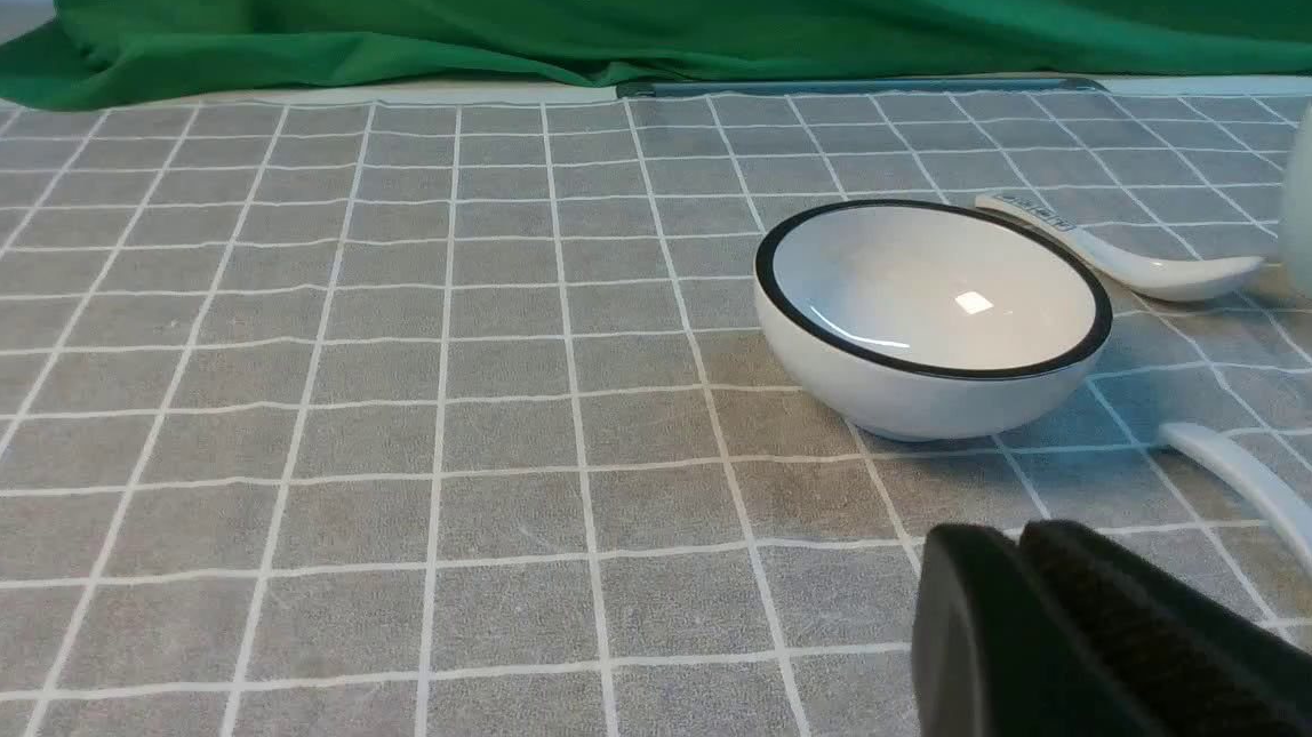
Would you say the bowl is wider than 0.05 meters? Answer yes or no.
yes
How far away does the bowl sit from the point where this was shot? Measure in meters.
0.382 meters
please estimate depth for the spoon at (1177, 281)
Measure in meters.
0.421 meters
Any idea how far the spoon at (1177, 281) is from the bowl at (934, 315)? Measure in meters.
0.118 meters
